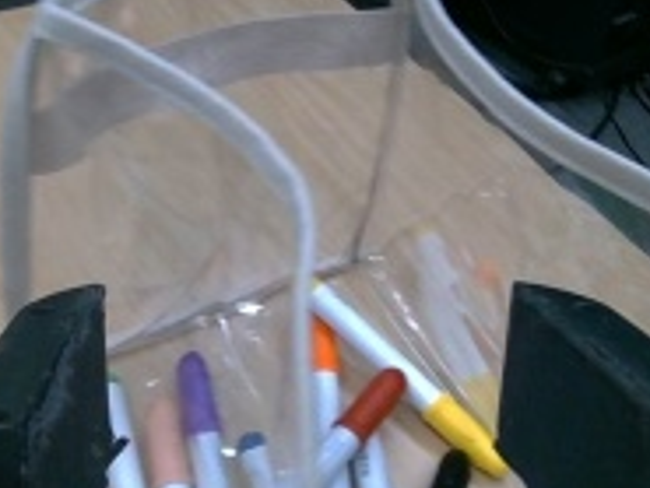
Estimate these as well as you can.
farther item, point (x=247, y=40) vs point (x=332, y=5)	point (x=332, y=5)
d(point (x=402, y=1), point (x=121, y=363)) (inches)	8.4
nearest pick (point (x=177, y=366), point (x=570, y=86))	point (x=177, y=366)
